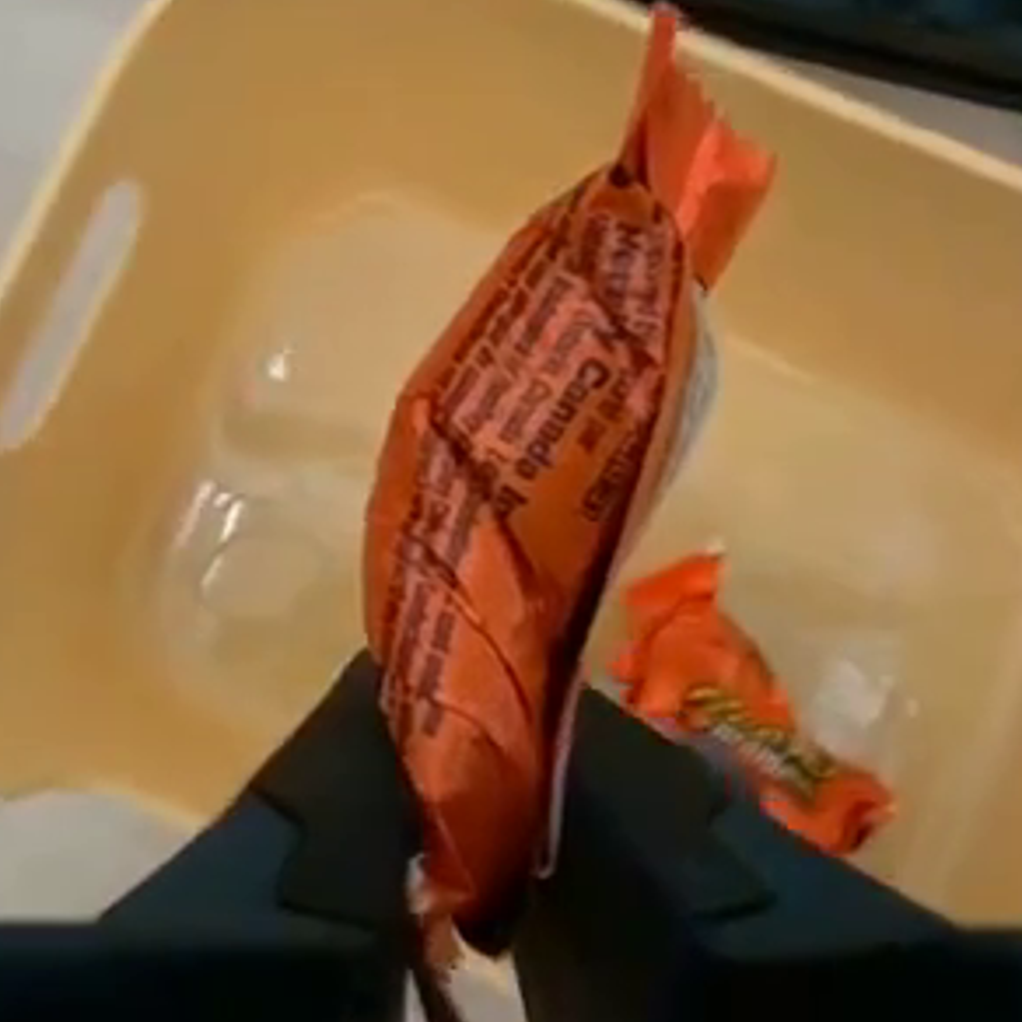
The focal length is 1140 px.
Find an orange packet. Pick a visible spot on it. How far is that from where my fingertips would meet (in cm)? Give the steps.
Where the fingertips would meet: at (457, 680), depth ≈ 10.9 cm
Orange packet: at (537, 432), depth ≈ 7.8 cm
Forward = object depth − fingertip depth = 7.8 − 10.9 = -3.1 cm
Right of the fingertips ≈ 0.2 cm
Down from the fingertips ≈ -2.2 cm
Straight-line distance = √(forward² + right² + down²) = √((-3.1)² + 0.2² + (-2.2)²) = 3.8 cm
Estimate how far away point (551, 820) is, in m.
0.077
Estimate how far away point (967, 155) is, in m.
0.156
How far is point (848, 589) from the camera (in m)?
0.225
